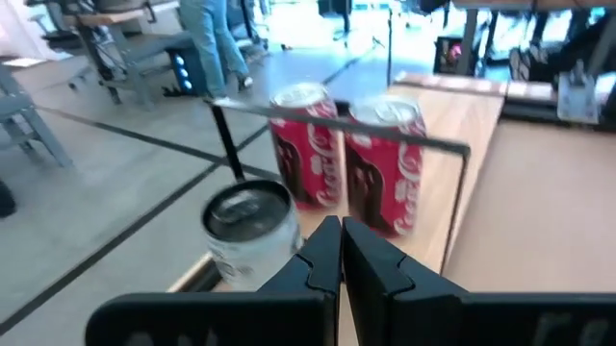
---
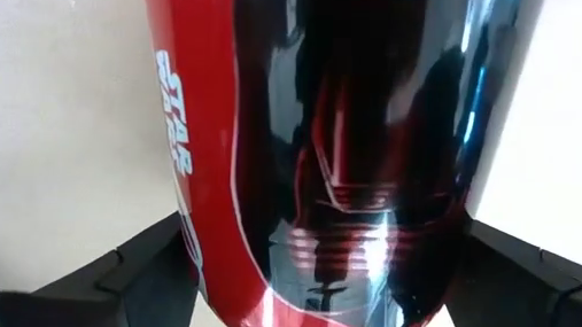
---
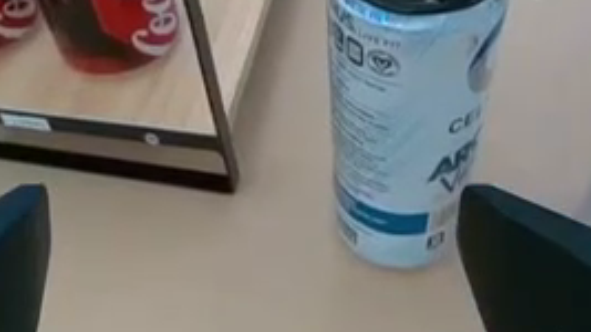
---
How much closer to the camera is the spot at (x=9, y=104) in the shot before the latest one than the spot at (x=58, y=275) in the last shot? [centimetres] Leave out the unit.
26
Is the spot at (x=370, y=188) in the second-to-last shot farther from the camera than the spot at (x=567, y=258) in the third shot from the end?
No.
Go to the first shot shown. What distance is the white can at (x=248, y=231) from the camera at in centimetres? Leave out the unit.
17
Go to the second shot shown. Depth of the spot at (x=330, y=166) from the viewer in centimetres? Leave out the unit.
6
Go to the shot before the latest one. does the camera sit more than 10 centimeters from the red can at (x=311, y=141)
No.
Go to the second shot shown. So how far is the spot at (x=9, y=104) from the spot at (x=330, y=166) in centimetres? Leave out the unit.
8
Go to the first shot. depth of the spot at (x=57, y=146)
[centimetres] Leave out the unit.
233
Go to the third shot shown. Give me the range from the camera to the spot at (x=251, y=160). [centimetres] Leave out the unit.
38
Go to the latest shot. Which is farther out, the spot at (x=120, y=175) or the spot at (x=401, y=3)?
spot at (x=120, y=175)
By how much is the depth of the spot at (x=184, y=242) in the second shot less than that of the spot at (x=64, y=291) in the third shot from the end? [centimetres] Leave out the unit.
128
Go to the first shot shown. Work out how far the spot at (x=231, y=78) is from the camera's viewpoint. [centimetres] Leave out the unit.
335
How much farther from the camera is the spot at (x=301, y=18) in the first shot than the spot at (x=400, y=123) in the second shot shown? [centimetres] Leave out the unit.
435
